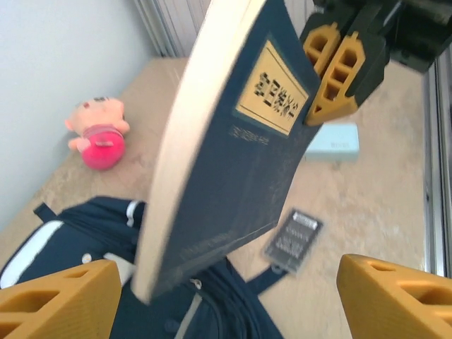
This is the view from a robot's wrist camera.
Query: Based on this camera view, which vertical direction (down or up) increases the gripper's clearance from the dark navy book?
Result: Down.
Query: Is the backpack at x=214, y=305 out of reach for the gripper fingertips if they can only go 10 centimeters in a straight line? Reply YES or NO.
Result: YES.
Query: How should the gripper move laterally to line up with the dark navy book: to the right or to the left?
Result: Right.
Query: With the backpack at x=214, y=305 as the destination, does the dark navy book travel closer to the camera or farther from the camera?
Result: Farther.
